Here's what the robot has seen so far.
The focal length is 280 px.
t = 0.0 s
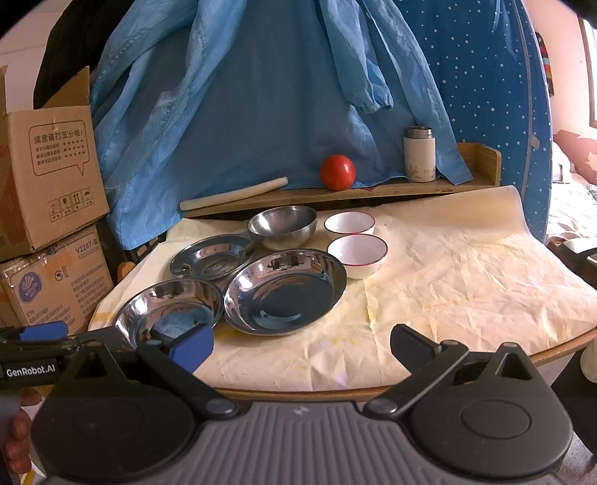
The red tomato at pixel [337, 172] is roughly 7.0 centimeters across.
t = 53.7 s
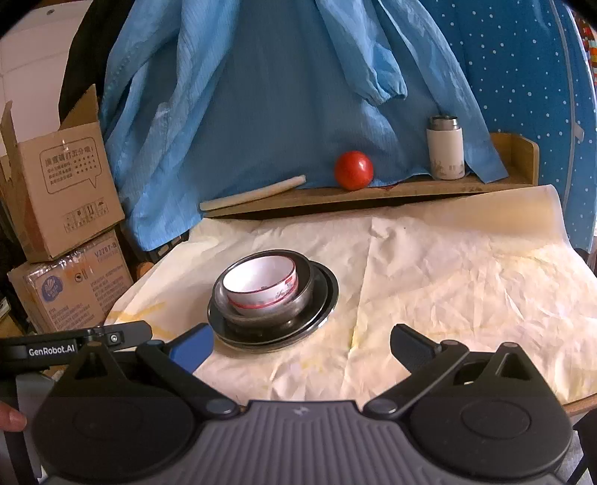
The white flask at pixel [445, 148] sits 39.5 centimeters from the camera.
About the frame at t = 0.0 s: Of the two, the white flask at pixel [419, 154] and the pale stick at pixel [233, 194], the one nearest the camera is the white flask.
